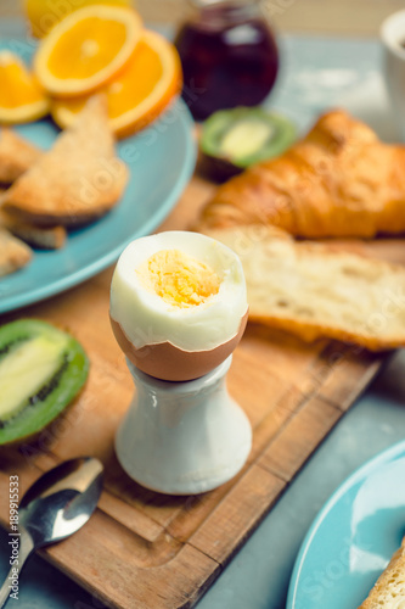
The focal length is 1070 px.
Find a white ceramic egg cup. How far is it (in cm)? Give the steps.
Location: (183, 434)
Opposite edges: (116, 443), (249, 424)
Span in pixels = √((249 − 116)² + (443 − 424)²) = 134 px
True span ≈ 4.6 cm
Depth = focal length × true span / span in pixels = 1070 × 4.6 / 134 = 36.7 cm
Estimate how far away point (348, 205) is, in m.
0.481
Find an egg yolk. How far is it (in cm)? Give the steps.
Location: (179, 278)
Opposite edges: (140, 267), (218, 290)
Span in pixels = √((218 − 140)² + (290 − 267)²) = 81 px
True span ≈ 2.5 cm
Depth = focal length × true span / span in pixels = 1070 × 2.5 / 81 = 33.0 cm
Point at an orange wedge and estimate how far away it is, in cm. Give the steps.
Location: (134, 88)
Opposite edges: (63, 128), (179, 59)
Span in pixels = √((179 − 63)² + (128 − 59)²) = 135 px
True span ≈ 6.7 cm
Depth = focal length × true span / span in pixels = 1070 × 6.7 / 135 = 53.1 cm
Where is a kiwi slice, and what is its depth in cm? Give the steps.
Location: (242, 139)
Opposite edges: (202, 154), (292, 123)
Span in pixels = √((292 − 202)² + (154 − 123)²) = 95 px
True span ≈ 4.8 cm
Depth = focal length × true span / span in pixels = 1070 × 4.8 / 95 = 54.1 cm
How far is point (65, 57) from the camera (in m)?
0.552
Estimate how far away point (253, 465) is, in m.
0.379
